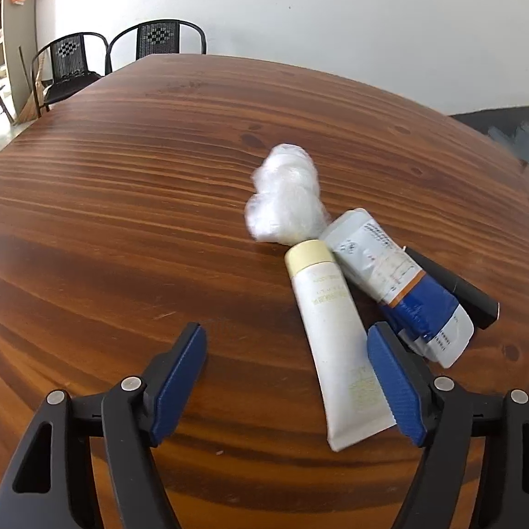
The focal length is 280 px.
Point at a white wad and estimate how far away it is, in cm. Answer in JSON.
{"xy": [285, 199], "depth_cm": 15.2}
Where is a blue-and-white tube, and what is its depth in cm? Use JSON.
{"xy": [395, 287], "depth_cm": 12.9}
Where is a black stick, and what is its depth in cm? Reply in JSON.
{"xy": [460, 289], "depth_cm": 14.8}
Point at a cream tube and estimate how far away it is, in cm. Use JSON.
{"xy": [336, 337], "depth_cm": 11.8}
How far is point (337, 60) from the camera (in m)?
1.352
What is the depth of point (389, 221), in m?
0.206
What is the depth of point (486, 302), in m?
0.144
